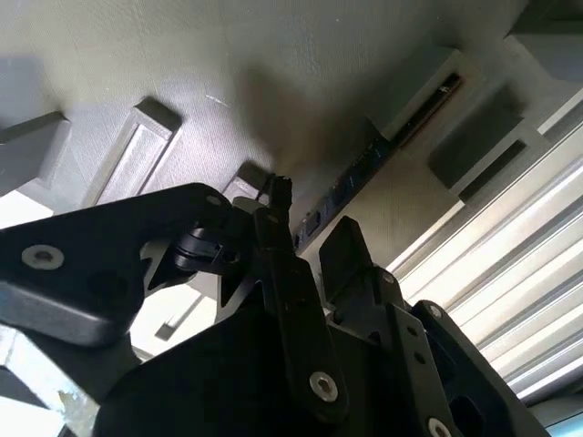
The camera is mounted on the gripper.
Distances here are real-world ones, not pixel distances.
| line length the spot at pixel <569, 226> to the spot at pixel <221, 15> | 188 mm |
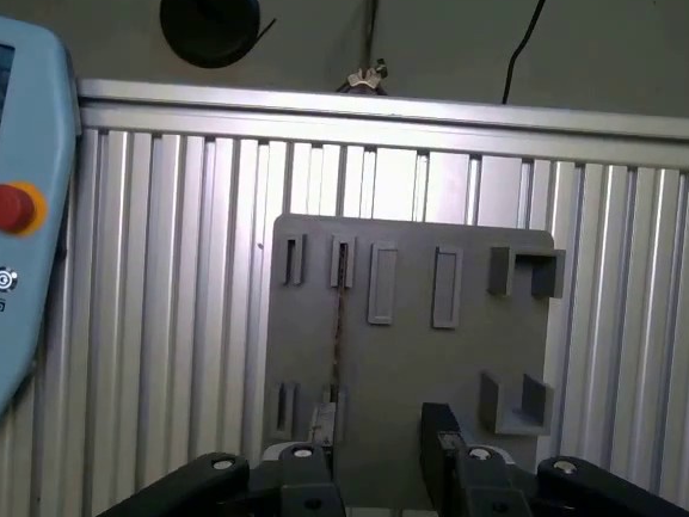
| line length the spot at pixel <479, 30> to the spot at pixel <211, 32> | 637 mm |
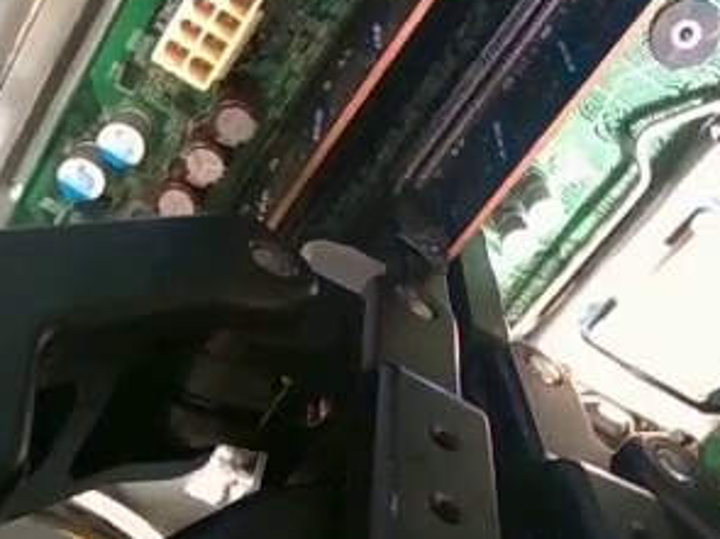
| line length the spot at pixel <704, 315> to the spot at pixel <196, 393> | 114 mm |
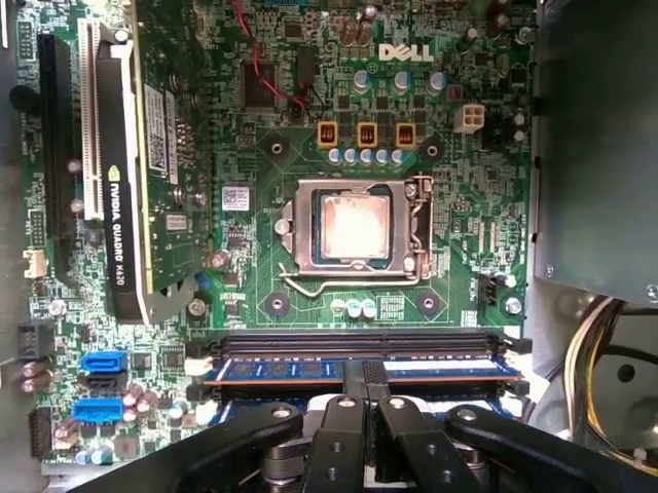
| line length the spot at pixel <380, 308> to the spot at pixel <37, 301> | 167 mm |
